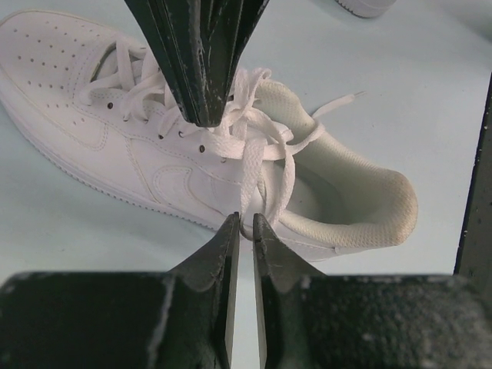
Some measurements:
What forward distance along the gripper's pointing direction separates the fingertips from the shoe at [86, 94]?
a. 17.6 cm b. 10.7 cm c. 28.8 cm d. 6.5 cm
d. 6.5 cm
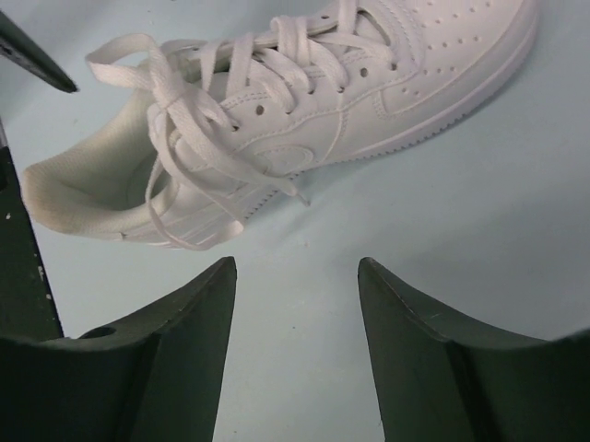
What forward distance along the gripper's pointing direction separates the fingertips from the shoe?
a. 7.2 cm b. 4.3 cm
a. 7.2 cm
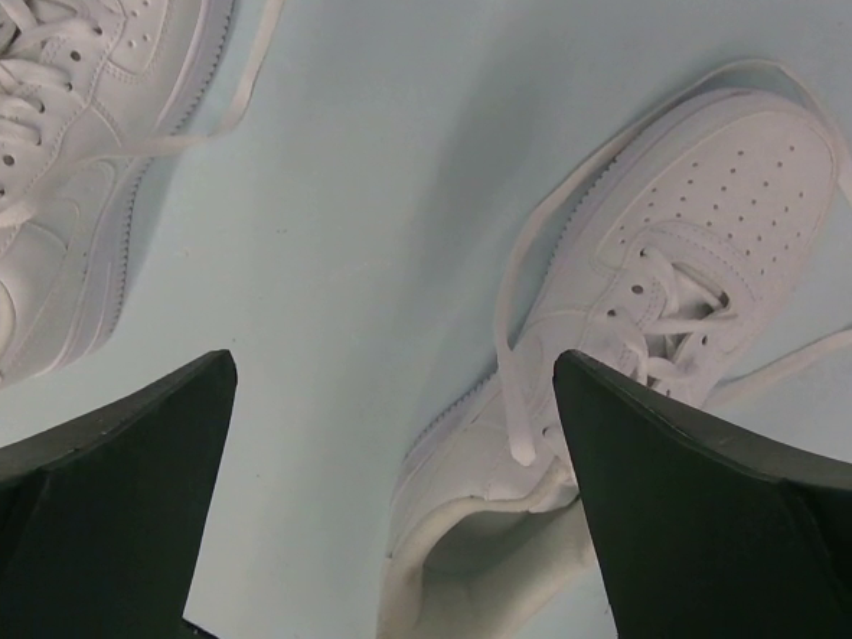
What forward distance along the gripper's pointing direction separates the fingertips from the shoe at [681, 256]?
a. 12.3 cm b. 23.0 cm c. 43.4 cm d. 6.5 cm
d. 6.5 cm
